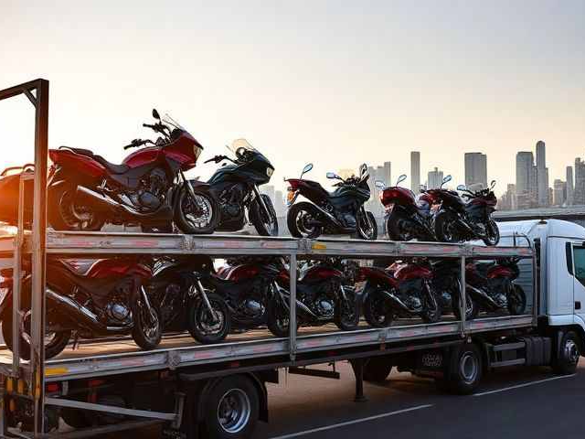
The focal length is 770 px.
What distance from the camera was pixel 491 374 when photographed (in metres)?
13.6

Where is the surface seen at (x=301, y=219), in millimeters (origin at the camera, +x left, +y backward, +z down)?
(-117, -10447, 6)

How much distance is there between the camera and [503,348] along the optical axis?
12.1m

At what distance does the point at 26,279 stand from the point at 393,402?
5.81m

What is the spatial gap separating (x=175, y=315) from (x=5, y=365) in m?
2.00

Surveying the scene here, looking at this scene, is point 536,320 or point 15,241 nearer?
point 15,241

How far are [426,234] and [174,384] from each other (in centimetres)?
580

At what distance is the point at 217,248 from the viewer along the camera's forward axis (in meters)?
7.62

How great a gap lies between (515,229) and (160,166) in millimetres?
7920

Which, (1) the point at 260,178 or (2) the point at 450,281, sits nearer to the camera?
(1) the point at 260,178

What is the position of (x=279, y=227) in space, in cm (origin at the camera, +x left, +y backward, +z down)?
(17, -987, 10)

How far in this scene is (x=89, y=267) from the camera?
7382 mm

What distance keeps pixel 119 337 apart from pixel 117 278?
1.99 m

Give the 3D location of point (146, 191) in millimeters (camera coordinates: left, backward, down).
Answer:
(1507, -7921, -288)

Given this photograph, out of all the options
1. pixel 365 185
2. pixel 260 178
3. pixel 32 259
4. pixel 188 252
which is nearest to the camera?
pixel 32 259

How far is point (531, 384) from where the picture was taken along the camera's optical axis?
40.7 feet

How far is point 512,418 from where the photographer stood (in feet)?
31.2

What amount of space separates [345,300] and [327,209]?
4.44 ft

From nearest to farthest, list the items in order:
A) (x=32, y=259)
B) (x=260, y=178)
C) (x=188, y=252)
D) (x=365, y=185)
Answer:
(x=32, y=259) < (x=188, y=252) < (x=260, y=178) < (x=365, y=185)

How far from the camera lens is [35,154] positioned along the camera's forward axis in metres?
6.06

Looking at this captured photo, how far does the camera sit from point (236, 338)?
8.50 metres

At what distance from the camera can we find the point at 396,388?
1196 centimetres
